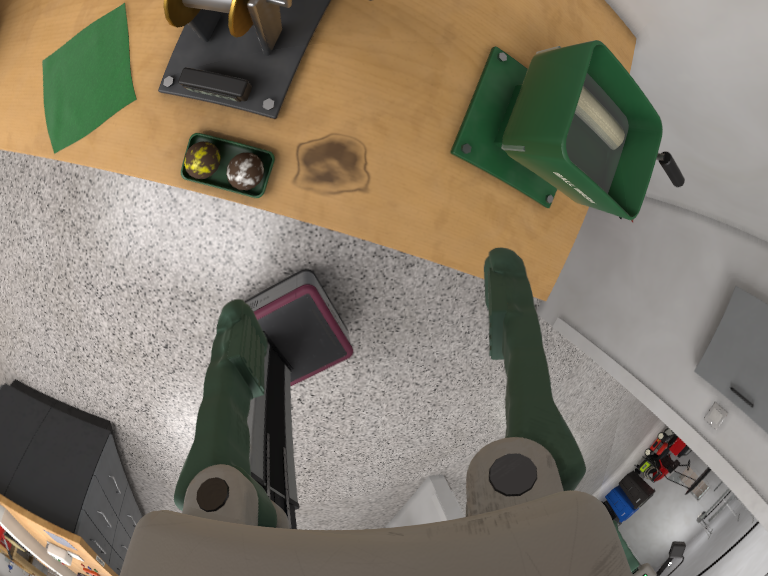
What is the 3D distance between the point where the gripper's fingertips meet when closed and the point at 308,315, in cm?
106.6

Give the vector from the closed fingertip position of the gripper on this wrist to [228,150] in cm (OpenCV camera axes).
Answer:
(-17.6, -16.8, 18.0)

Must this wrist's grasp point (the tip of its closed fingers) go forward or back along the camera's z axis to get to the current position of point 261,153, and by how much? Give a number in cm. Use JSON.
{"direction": "forward", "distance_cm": 19.2}

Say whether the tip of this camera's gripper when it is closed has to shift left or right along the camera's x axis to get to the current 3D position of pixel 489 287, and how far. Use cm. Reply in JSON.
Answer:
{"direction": "right", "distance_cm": 4.5}

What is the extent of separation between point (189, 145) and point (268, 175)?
0.106m

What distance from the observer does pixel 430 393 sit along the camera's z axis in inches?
72.81

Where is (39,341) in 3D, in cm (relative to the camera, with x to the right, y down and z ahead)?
(-203.6, 31.6, 103.0)

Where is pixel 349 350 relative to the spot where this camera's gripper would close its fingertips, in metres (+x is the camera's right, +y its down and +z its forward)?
(-0.135, 0.252, 1.139)

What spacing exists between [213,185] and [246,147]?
5.9 cm

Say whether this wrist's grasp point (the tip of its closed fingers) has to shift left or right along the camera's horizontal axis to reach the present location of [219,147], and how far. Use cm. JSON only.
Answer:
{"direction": "left", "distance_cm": 18.7}

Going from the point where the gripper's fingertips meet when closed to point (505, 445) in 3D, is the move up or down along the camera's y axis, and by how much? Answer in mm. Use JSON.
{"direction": "down", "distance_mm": 25}

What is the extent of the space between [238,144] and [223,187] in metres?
0.053

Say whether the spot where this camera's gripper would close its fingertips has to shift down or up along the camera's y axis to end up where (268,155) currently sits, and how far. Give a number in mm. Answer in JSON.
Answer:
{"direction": "up", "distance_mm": 162}

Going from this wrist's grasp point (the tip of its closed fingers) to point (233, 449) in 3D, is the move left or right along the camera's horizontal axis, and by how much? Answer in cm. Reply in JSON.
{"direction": "left", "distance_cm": 3.5}

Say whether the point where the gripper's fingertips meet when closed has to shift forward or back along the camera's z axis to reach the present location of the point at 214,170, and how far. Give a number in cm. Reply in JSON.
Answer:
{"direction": "forward", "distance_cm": 16.1}

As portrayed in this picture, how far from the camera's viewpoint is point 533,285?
0.521 m

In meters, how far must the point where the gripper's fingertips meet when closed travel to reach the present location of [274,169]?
0.283

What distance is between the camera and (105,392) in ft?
4.198

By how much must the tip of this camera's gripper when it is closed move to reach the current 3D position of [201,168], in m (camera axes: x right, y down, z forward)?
(-0.188, -0.134, 0.146)

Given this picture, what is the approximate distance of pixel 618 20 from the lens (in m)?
0.335
